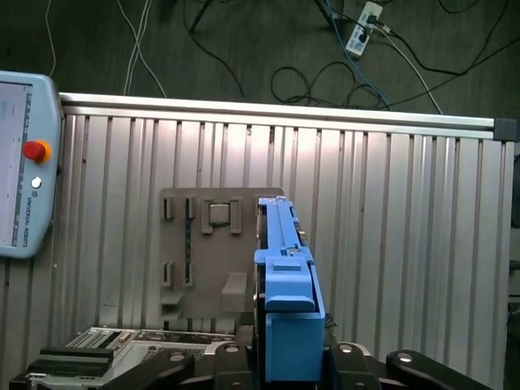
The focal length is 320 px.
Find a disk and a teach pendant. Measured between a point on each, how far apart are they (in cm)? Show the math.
Disk: at (284, 277), depth ≈ 11.7 cm
Teach pendant: at (20, 162), depth ≈ 51.1 cm
Gap across the image ≈ 40.0 cm
Depth gap = 51.1 − 11.7 = 39.4 cm
Total distance = √(gap across the image² + depth gap²) = √(40.0² + 39.4²) = 56.1 cm
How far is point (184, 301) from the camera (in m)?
0.538
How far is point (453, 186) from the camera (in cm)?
54.6
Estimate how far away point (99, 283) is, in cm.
54.4
